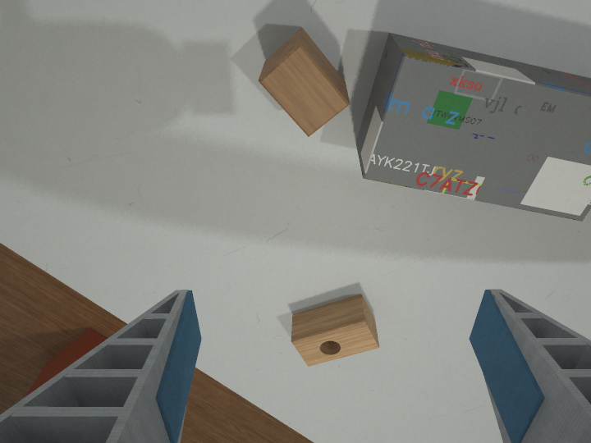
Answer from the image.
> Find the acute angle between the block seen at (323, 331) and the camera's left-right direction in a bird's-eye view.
~25 degrees
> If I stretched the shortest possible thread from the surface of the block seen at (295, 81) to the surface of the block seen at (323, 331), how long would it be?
~16.1cm
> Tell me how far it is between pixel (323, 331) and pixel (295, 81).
~20.0cm
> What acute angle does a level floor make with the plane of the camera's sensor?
~34 degrees
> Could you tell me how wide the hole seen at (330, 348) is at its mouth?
~1.7cm
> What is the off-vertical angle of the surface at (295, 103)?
~90 degrees
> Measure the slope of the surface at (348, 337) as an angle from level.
~0 degrees
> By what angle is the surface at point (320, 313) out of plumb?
~0 degrees
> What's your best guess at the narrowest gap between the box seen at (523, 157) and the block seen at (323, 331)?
~12.8cm
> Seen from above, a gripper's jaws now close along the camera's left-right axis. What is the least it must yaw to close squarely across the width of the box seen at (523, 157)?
~81 degrees
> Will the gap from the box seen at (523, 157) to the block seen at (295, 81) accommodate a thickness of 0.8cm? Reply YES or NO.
YES
